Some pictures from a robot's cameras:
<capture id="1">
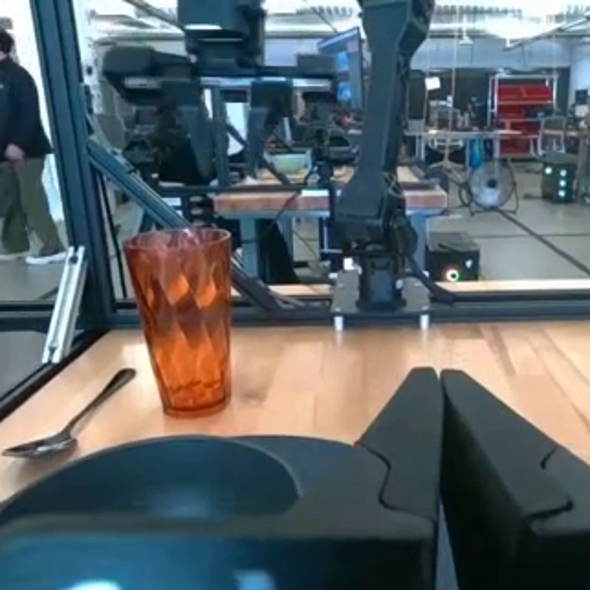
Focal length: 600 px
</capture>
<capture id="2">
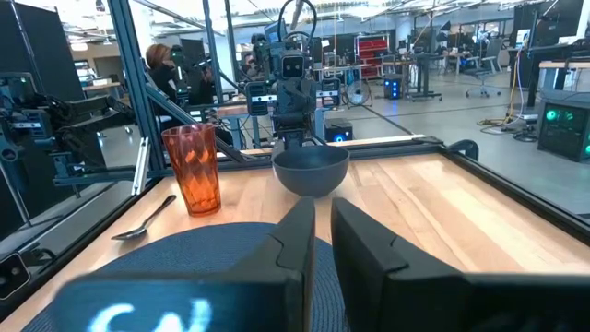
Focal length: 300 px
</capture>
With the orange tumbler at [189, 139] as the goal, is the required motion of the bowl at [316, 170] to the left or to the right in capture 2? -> Left
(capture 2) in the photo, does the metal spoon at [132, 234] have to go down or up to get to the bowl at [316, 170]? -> Up
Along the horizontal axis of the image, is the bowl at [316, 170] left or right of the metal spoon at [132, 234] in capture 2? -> Right
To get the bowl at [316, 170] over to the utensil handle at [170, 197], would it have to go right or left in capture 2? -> Left
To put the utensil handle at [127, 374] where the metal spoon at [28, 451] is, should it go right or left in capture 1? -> Left
